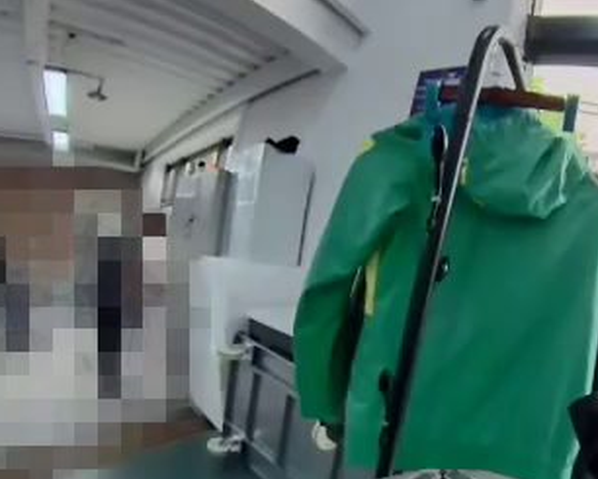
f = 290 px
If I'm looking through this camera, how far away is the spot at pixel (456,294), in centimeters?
40.4 cm.
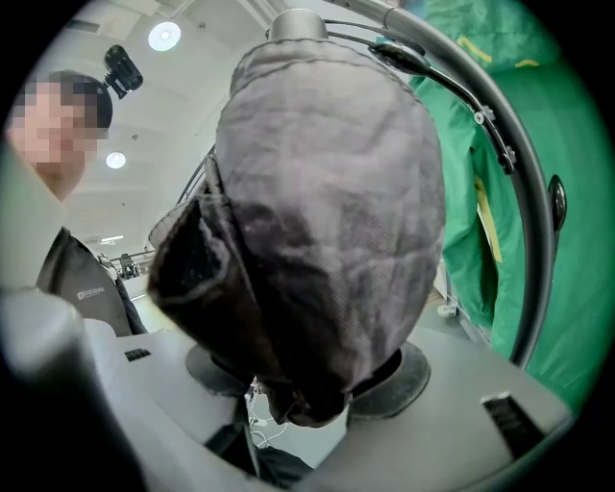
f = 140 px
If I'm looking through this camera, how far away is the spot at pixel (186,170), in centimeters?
279.7 cm.
